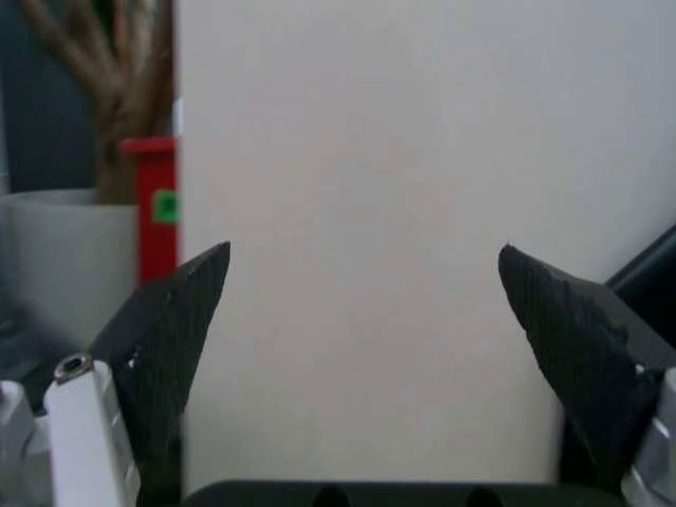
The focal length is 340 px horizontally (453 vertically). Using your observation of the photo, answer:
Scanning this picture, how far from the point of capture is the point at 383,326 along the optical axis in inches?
15.55

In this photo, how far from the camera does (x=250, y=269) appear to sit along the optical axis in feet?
1.338

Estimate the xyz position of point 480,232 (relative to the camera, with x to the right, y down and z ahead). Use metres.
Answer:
(0.158, -0.019, 0.373)

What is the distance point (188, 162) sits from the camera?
0.404m

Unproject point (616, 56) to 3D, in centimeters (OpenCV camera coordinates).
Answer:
(28.4, -15.2, 34.2)

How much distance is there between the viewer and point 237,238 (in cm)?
40.6

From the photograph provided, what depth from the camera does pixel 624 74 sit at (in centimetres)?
34.3

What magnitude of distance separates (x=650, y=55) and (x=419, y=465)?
1.326 feet

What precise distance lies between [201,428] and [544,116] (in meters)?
0.485

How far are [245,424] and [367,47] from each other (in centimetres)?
36.3

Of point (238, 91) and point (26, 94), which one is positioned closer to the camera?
point (238, 91)

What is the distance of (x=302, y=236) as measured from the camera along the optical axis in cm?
39.7

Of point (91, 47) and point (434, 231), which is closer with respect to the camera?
point (434, 231)

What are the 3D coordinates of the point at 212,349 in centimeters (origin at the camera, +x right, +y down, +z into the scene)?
(-15.2, 8.6, 42.3)

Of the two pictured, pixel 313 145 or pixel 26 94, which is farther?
pixel 26 94

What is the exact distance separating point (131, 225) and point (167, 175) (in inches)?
5.78

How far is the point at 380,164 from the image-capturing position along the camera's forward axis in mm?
379

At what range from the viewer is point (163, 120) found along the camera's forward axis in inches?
28.05

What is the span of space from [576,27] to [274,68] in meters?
0.316

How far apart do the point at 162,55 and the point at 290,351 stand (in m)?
0.549

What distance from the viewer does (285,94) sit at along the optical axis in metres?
0.383
